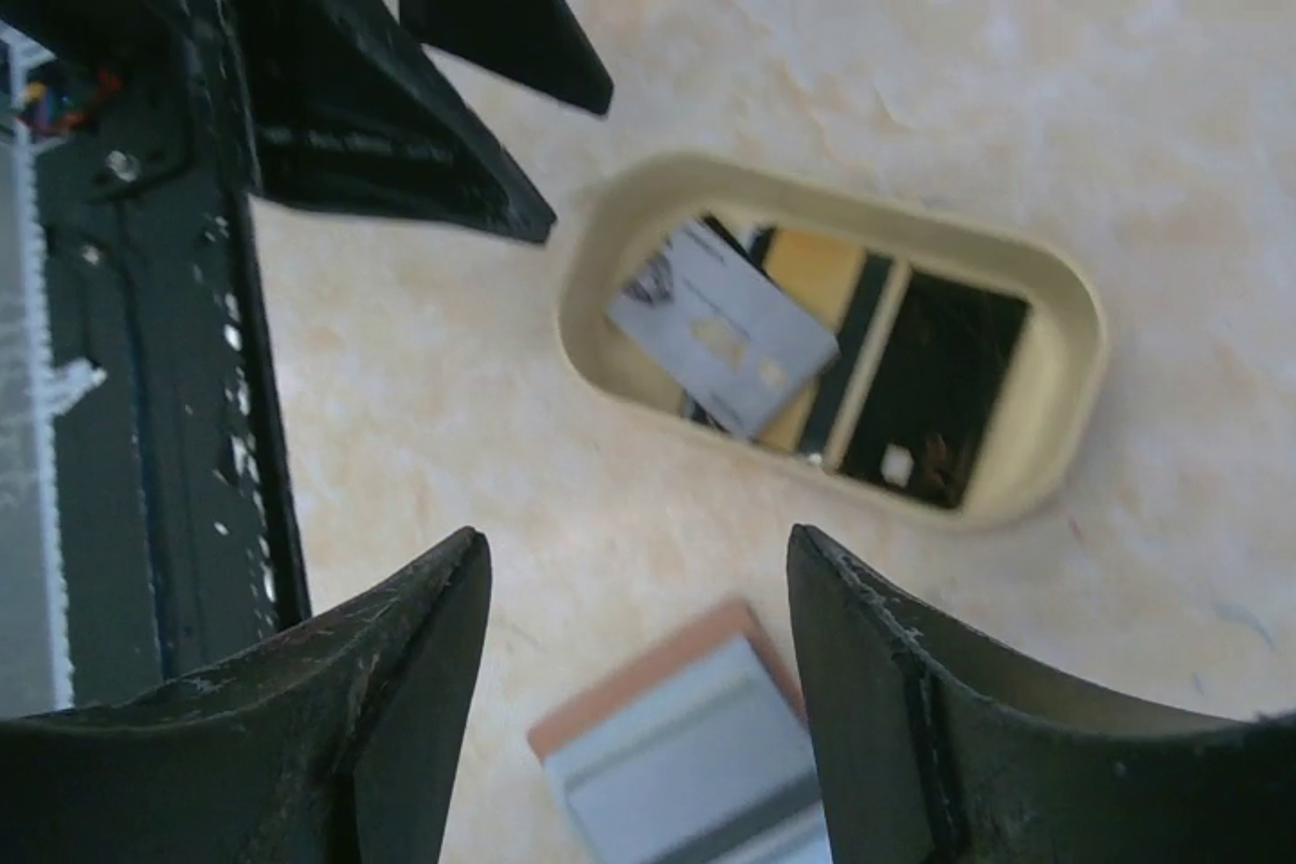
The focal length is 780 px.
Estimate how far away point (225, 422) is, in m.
0.379
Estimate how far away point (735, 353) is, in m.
0.307
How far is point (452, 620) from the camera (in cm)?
11.7
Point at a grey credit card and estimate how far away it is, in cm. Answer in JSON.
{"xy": [704, 314], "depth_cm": 31.4}
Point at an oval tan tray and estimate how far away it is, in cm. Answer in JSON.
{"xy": [683, 184], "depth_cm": 33.0}
